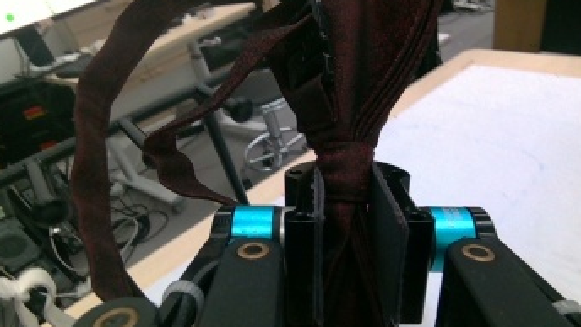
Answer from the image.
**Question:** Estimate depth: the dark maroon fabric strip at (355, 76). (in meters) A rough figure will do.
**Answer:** 0.09

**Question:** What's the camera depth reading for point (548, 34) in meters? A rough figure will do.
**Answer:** 1.84

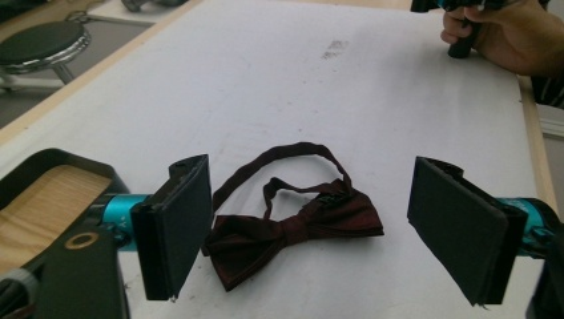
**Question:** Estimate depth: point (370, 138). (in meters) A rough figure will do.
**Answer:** 0.27

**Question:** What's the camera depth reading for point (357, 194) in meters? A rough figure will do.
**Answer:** 0.22

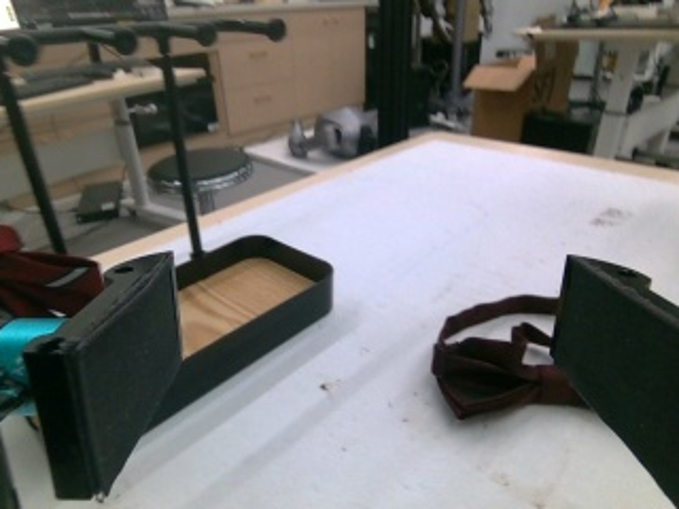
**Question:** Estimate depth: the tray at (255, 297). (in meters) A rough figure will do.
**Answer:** 0.33

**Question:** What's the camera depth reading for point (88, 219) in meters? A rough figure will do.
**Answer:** 2.07

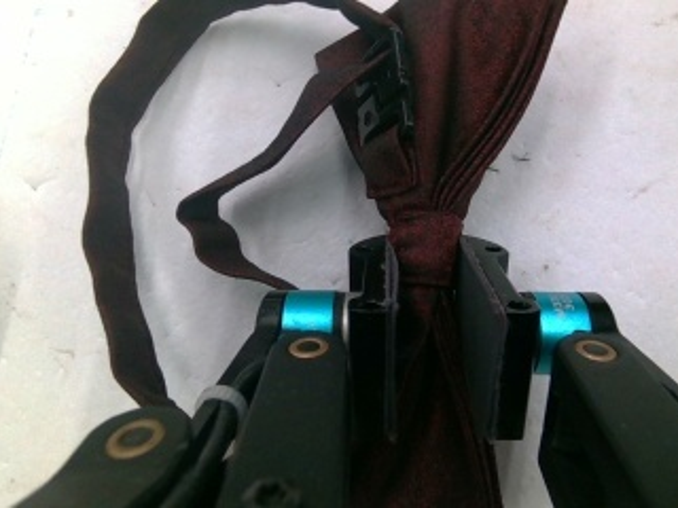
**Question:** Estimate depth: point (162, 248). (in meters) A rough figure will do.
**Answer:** 0.13

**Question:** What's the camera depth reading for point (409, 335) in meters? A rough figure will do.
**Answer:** 0.09

